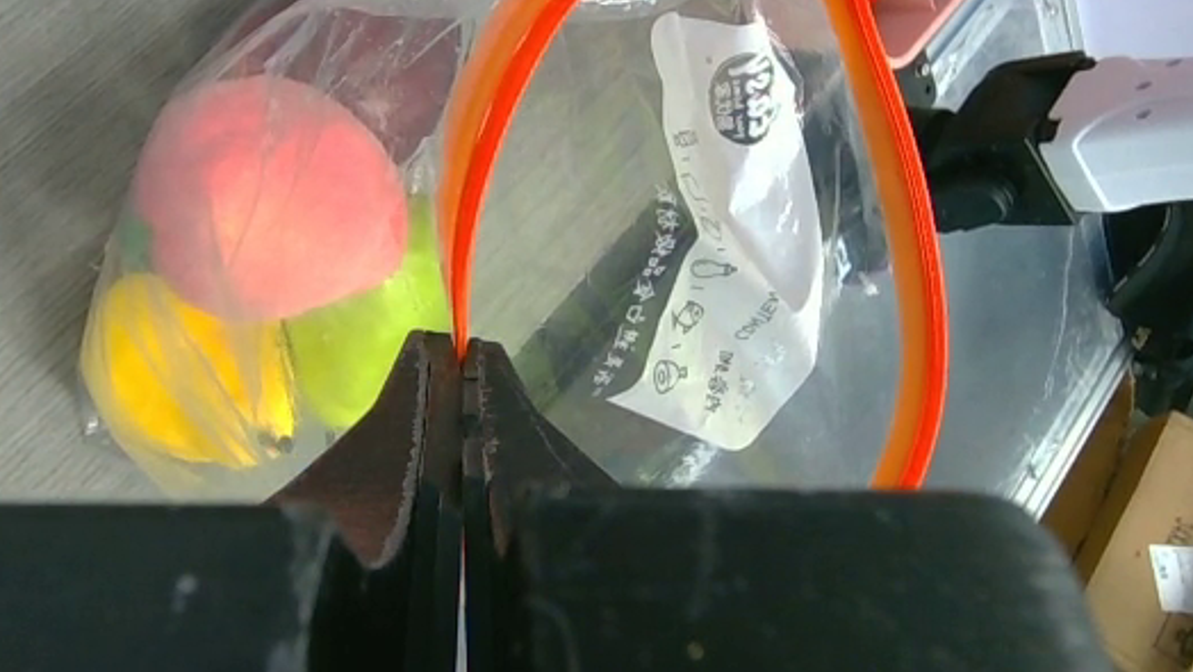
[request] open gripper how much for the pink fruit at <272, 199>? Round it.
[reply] 7 cm.
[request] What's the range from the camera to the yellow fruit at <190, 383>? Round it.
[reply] 27 cm.
